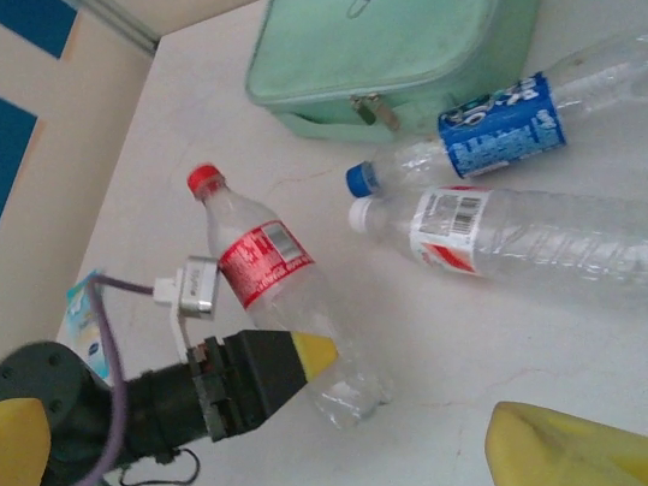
[request] From the camera's view, if the gripper moved a little leftward, would the space between it and the white-cap bottle seen at 504,236 get larger or smaller?
[reply] Larger.
[request] If a scanner bar swept this photo starting at its right side, which would it pass over later, the red-label bottle seen at 263,266 or the blue-label bottle seen at 504,128?
[reply] The red-label bottle.
[request] Reading across the image the way English is read, which one comes earlier, the blue-label bottle seen at 504,128 or the red-label bottle seen at 263,266?
[reply] The red-label bottle.
